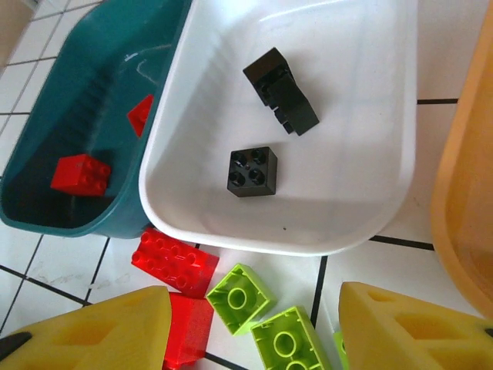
how wide the green lego @ (240, 298) is? Give it in cm. Roughly is fine.
Answer: 3 cm.
Of the green lego @ (240, 298) and the teal container @ (113, 61), which one is farther from the camera?
Answer: The teal container.
Please tell me the depth of the white container @ (344, 173) as seen from the camera. Give it in cm. Roughly is fine.
Answer: 21 cm.
